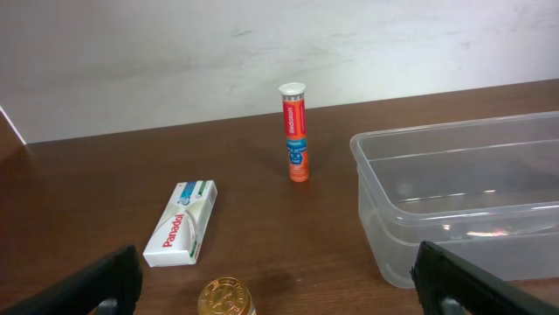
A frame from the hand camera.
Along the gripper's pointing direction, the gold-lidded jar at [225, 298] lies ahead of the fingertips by 7 centimeters.
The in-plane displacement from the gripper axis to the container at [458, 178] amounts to 22 centimeters right and 10 centimeters down.
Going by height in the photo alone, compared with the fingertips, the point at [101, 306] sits lower.
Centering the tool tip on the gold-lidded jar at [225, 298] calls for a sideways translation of 4 centimeters left.
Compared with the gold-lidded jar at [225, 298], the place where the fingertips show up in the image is higher.
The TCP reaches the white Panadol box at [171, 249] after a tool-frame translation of 11 centimeters left, 14 centimeters down and 15 centimeters forward.
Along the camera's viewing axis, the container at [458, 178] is 34 centimeters out.
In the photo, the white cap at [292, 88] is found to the right of the gripper.
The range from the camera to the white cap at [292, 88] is 34 centimeters.
